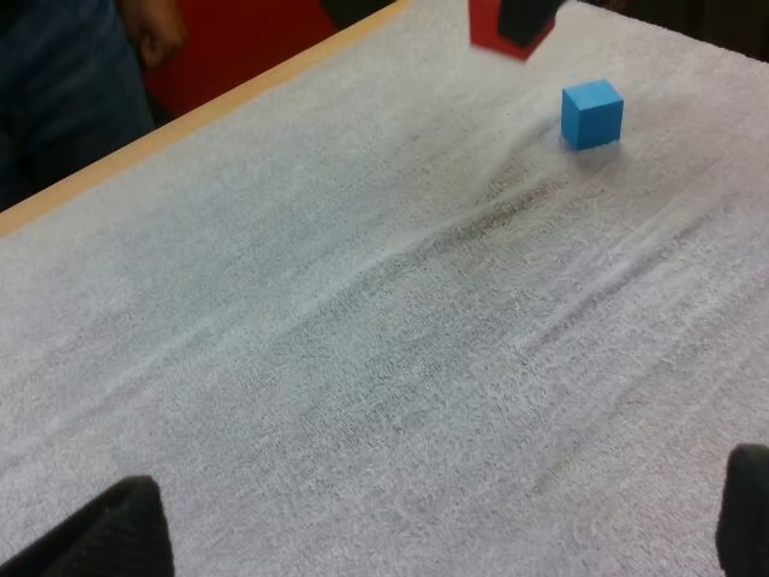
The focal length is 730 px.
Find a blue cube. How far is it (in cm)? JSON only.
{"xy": [591, 114], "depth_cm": 62.0}
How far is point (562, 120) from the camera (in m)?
0.657
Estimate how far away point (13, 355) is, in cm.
56.5
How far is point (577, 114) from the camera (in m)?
0.625
